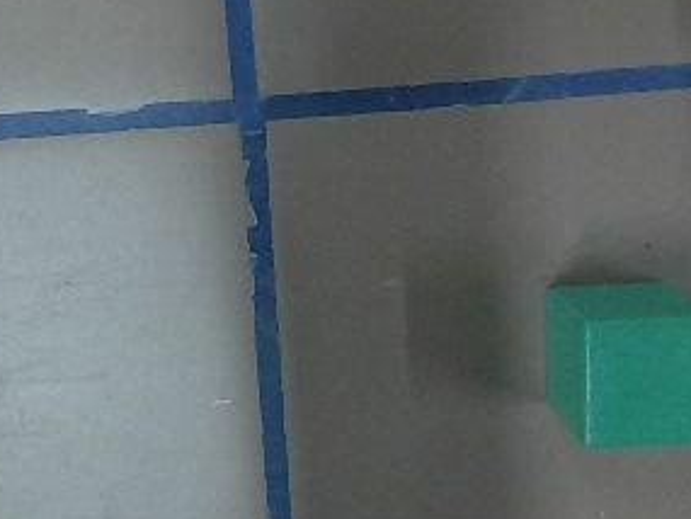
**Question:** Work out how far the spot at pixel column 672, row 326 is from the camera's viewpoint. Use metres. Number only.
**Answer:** 0.422

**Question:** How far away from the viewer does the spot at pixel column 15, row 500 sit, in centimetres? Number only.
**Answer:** 46.1

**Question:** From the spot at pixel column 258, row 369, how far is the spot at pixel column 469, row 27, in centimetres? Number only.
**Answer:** 15.9

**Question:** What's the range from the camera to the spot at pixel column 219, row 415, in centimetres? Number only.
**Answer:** 46.2

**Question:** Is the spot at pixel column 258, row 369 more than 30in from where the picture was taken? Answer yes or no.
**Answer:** no

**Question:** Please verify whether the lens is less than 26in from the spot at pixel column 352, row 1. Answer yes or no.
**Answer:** yes

